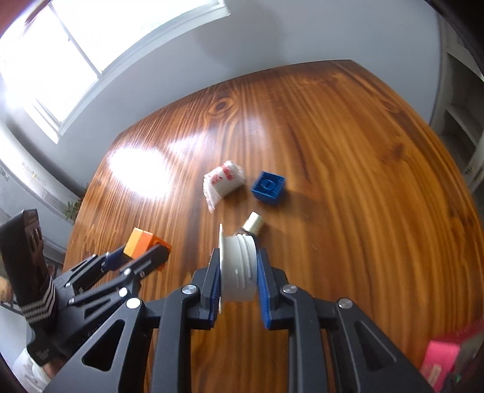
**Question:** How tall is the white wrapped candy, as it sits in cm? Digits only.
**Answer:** 3.8

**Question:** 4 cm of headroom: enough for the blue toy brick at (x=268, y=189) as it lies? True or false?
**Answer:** true

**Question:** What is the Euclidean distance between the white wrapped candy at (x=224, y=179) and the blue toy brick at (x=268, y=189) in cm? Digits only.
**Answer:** 5.8

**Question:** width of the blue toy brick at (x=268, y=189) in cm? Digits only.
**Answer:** 3.7

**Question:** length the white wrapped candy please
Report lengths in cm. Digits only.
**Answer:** 6.2

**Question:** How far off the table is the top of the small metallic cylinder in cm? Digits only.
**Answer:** 2.0

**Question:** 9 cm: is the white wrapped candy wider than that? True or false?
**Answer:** false

